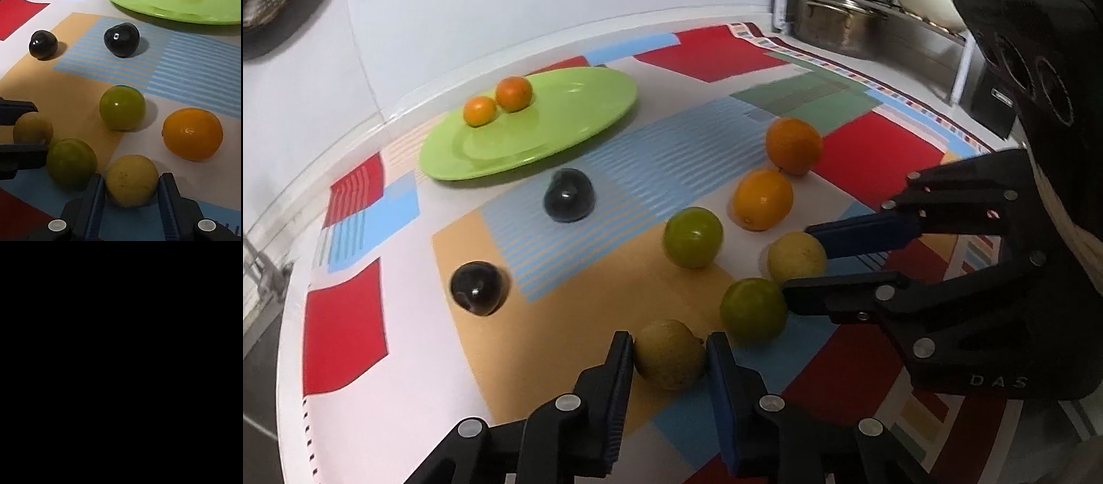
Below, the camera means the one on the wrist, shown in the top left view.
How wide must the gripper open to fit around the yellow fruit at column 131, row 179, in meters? ~0.026 metres
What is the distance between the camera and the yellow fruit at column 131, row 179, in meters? ~0.109 metres
